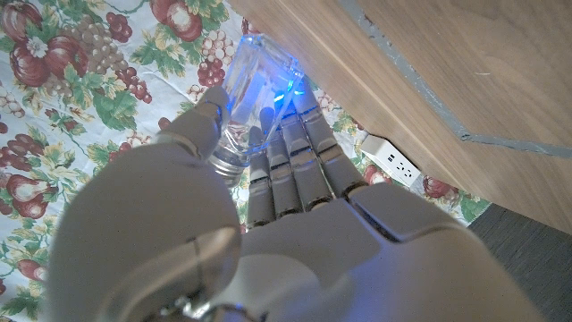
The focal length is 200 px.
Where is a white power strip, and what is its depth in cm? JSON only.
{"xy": [378, 148], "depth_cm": 46.7}
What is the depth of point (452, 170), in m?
0.36
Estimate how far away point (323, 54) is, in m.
0.31
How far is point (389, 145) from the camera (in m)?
0.46
